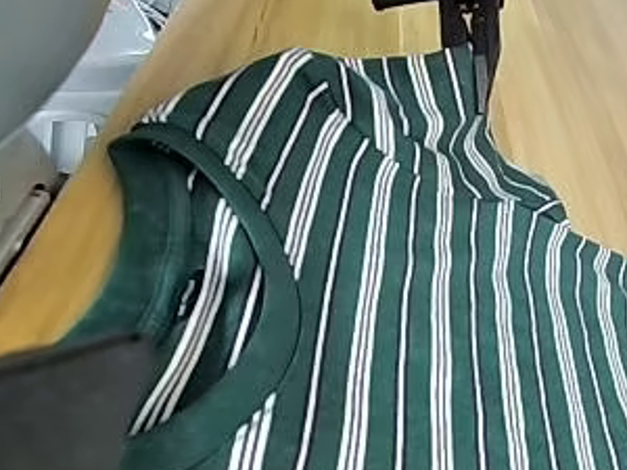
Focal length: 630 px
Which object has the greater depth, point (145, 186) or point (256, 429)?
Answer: Point (145, 186)
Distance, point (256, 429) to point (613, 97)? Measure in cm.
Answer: 54.8 centimetres
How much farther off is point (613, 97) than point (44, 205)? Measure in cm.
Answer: 37.0 centimetres
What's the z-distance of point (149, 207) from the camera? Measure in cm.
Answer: 26.2 centimetres
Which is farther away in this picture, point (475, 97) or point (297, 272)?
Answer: Point (475, 97)
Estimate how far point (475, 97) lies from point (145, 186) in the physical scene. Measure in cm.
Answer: 20.9 centimetres
